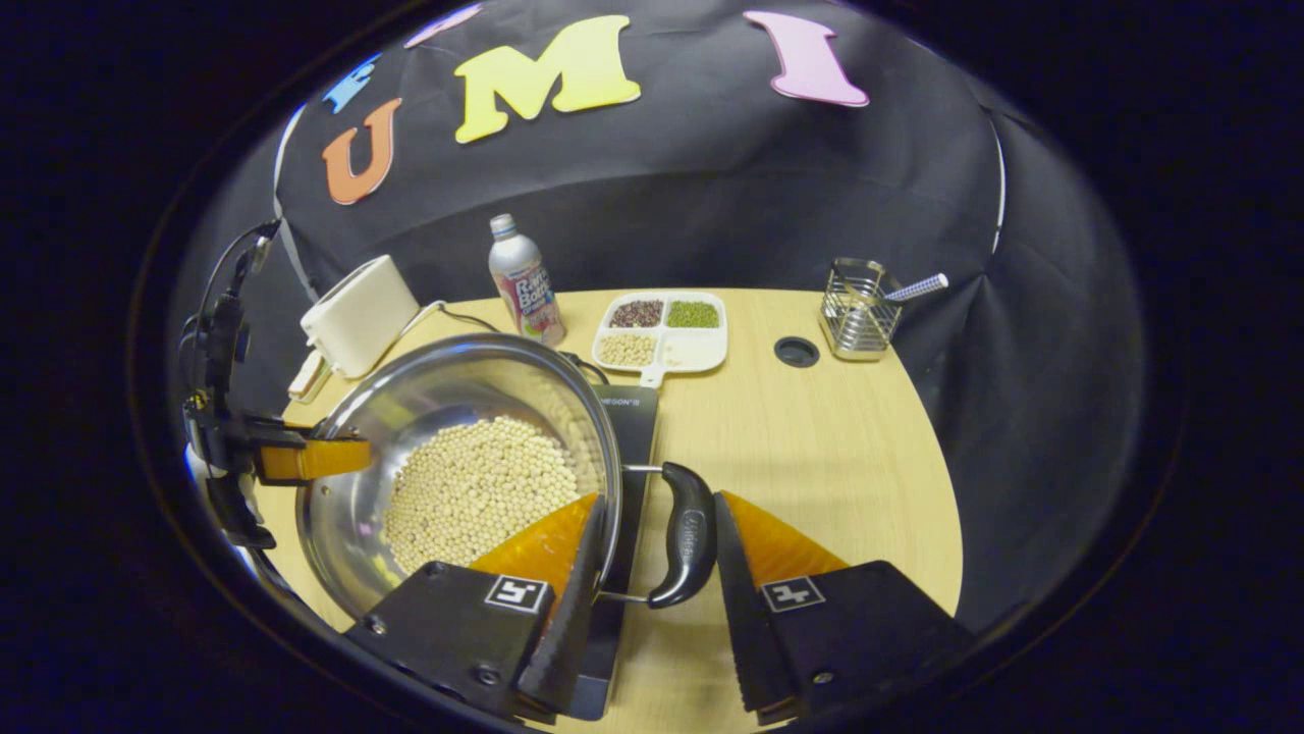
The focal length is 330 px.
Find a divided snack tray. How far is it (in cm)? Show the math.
Pixel: (690, 348)
Edges: (594, 339), (726, 339)
Size in the image = 726 - 594 = 132 px
True size ~ 16.0 cm
Distance = focal length * true size / size in the image = 330 * 16.0 / 132 = 40.0 cm
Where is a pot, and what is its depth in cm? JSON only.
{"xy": [473, 378], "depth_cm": 22.5}
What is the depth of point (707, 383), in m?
0.334
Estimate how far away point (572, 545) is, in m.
0.099
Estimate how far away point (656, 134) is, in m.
0.379
